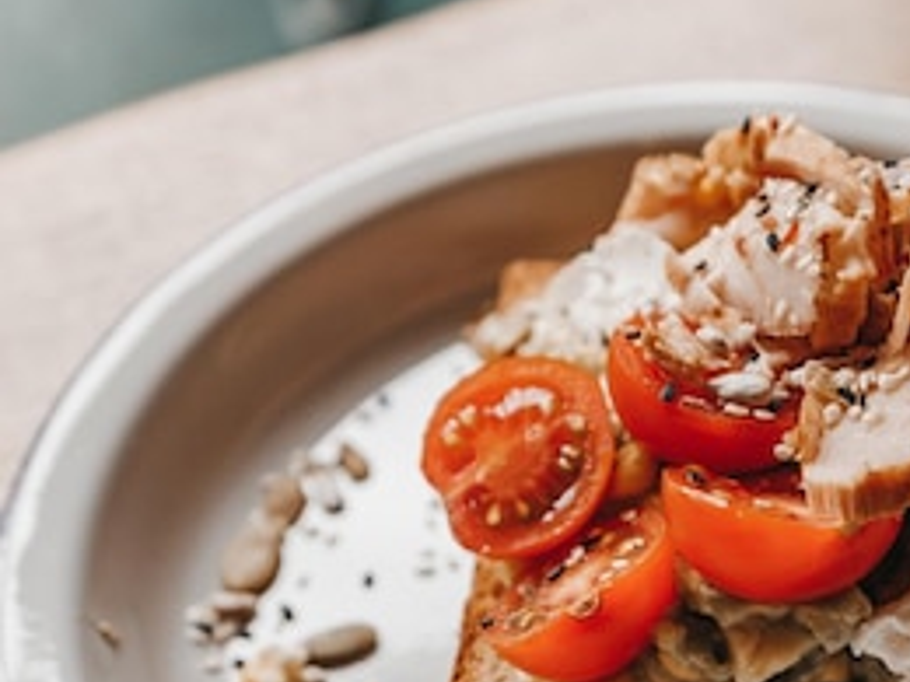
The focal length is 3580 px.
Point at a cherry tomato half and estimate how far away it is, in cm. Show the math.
Location: (768, 536)
Opposite edges: (666, 508), (873, 564)
Size in the image = sqrt((873 - 666)**2 + (564 - 508)**2) = 214 px
Physical size ~ 3.1 cm
Depth = focal length * physical size / size in the image = 3580 * 3.1 / 214 = 51.9 cm
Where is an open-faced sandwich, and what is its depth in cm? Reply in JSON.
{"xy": [831, 515], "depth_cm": 52.0}
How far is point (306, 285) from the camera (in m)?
0.601
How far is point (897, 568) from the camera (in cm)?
54.0
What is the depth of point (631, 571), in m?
0.533
